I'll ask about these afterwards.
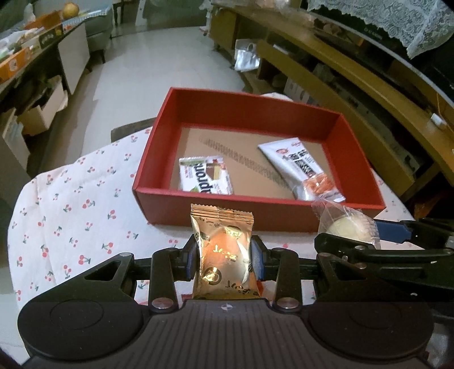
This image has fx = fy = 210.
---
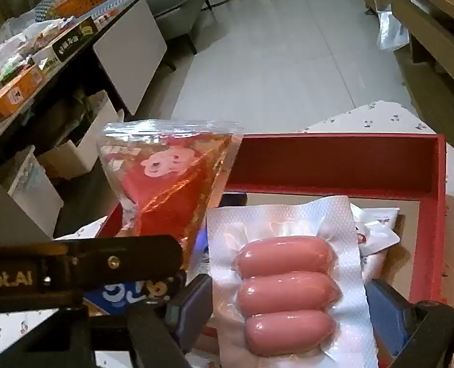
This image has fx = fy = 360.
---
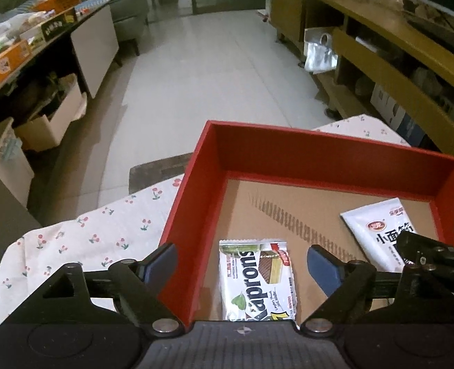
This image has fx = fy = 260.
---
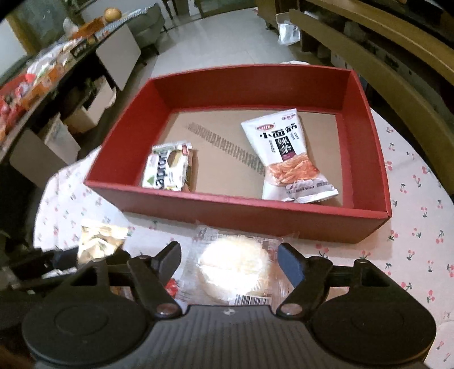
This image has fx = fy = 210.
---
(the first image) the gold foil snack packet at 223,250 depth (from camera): 131 millimetres
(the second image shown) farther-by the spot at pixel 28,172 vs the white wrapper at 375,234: 452 millimetres
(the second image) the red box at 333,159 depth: 307 millimetres
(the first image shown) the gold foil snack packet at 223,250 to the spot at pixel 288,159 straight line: 200 millimetres
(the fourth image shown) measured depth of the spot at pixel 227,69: 233 millimetres
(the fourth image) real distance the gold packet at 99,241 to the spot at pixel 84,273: 107 millimetres
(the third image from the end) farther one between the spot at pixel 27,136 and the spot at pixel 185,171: The spot at pixel 27,136
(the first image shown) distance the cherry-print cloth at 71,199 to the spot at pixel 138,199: 131 millimetres
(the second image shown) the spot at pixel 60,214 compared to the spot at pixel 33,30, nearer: The spot at pixel 60,214
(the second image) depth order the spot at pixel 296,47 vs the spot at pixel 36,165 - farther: The spot at pixel 296,47
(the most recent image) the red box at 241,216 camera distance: 163 millimetres
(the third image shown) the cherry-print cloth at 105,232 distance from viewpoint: 247 millimetres
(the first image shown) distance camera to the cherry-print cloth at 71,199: 230 millimetres
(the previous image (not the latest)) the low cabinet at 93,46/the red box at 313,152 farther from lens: The low cabinet
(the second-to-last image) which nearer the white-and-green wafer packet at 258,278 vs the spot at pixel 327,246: The white-and-green wafer packet at 258,278
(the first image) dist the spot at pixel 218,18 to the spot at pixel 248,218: 1416 millimetres
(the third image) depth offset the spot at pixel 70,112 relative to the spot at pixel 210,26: -947 millimetres
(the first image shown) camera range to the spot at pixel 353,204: 199 millimetres
